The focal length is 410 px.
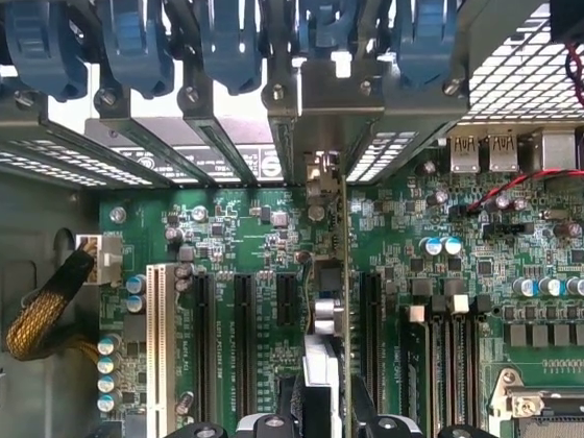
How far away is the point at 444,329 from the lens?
199 mm

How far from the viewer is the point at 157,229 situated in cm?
20.8

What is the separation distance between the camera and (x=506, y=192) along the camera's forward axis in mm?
201

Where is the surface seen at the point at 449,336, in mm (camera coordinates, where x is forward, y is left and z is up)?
(198, -77, -57)

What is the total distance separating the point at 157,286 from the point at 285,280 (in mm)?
61

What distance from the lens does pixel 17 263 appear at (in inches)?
6.28

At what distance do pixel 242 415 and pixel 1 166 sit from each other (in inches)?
5.91

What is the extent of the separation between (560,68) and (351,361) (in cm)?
14.7

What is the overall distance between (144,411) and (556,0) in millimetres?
221

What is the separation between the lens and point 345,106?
0.098 meters

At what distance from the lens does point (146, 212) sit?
209mm

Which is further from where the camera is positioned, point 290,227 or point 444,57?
point 290,227

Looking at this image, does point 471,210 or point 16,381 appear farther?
point 471,210

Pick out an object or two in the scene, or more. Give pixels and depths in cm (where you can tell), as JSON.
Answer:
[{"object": "gpu", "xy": [323, 368]}, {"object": "green motherboard", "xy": [259, 230], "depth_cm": 20.7}]

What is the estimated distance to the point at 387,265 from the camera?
0.670 ft

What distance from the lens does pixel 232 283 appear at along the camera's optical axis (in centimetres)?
20.5

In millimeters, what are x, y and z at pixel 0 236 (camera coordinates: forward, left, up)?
(151, 109, -6)

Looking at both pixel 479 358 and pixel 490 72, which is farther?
pixel 479 358
